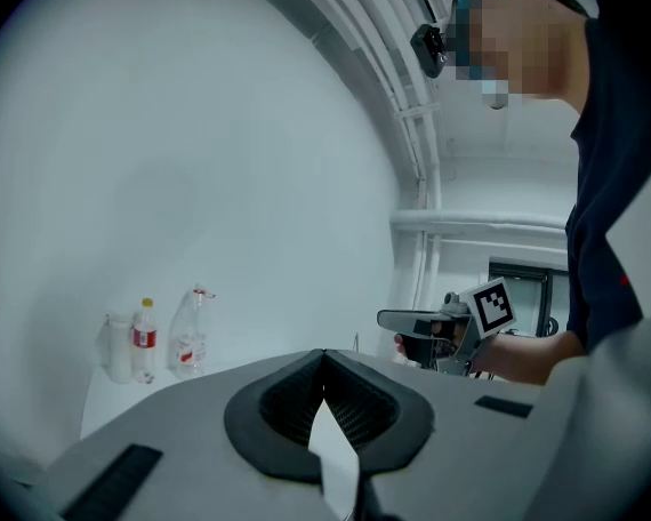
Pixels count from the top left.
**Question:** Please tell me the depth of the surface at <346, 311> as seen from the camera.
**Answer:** 4.3 feet

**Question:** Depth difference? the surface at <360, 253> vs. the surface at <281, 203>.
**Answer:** 2.2 feet

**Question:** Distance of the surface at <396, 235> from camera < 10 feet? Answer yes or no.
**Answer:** yes

